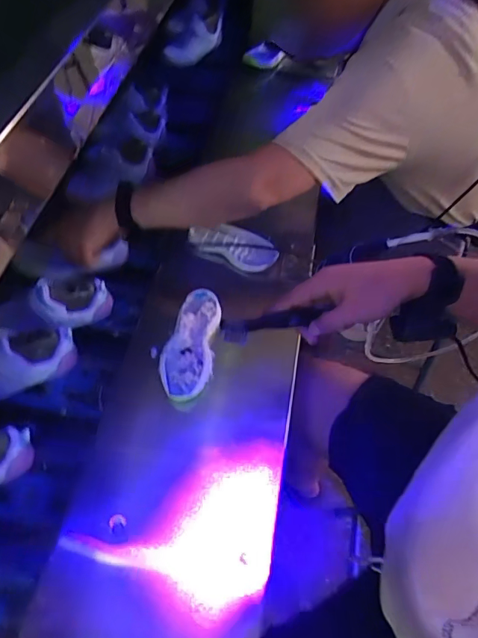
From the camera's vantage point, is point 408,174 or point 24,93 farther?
point 24,93

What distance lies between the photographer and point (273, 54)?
975 mm

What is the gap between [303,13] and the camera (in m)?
0.807

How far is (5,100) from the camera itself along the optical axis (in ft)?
3.509

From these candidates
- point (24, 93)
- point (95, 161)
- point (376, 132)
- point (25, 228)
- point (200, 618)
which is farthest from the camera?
point (24, 93)

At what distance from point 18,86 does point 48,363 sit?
0.801 meters

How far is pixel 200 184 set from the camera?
58.9cm

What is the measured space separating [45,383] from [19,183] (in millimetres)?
312

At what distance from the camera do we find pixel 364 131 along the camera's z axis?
587 mm

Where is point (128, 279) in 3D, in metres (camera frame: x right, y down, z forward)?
(-0.197, -0.069, 0.778)

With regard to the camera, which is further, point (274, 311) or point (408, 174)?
point (408, 174)

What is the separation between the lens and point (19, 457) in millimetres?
545

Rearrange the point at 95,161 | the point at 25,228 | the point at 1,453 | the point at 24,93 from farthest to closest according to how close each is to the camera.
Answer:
the point at 24,93
the point at 95,161
the point at 25,228
the point at 1,453

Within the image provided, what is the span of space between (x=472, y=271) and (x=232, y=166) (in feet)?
1.041

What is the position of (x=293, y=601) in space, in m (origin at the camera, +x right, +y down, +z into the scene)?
(0.135, 0.704, 1.092)

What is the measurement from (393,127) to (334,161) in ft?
0.308

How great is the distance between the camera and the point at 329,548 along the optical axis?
116.2cm

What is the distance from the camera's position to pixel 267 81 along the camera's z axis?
1051mm

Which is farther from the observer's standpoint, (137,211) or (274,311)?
(137,211)

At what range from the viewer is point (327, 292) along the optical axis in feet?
1.542

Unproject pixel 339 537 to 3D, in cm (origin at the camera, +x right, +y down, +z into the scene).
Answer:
(27.0, 58.6, 117.8)

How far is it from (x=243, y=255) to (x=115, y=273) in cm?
23.1

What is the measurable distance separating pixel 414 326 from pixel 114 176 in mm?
685
